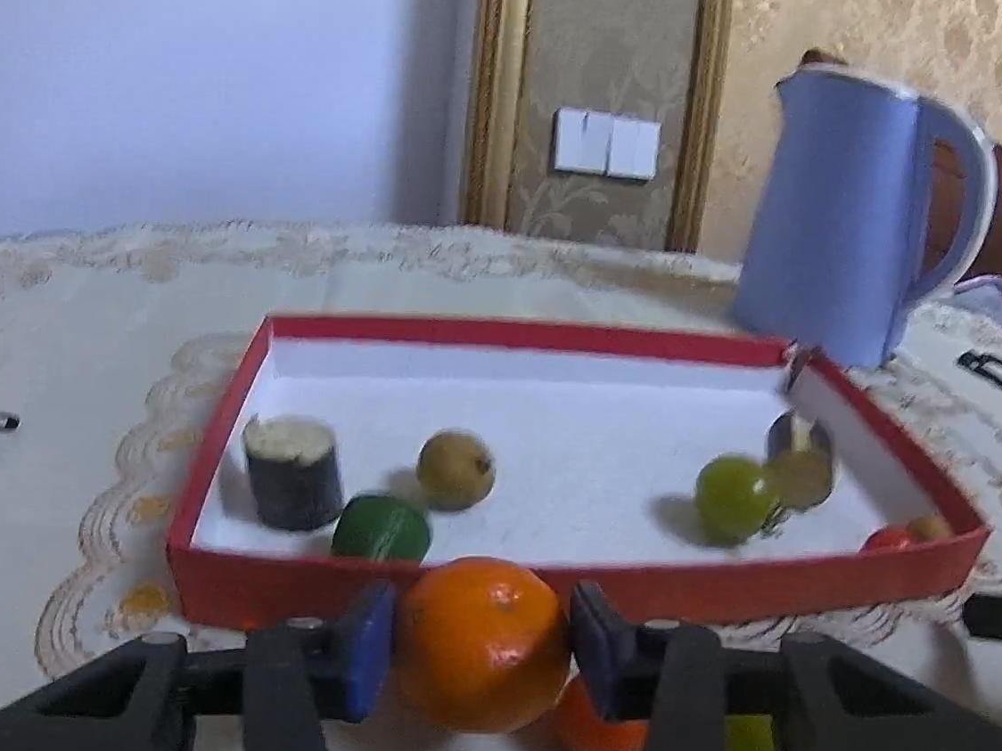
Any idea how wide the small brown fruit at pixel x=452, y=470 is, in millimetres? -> about 28 millimetres
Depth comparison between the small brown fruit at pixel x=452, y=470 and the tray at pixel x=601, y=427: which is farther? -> the tray
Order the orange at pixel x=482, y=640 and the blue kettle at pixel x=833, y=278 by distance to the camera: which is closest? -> the orange
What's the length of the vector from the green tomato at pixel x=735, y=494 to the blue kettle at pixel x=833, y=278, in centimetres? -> about 29 centimetres
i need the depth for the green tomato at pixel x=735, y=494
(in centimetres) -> about 24 centimetres
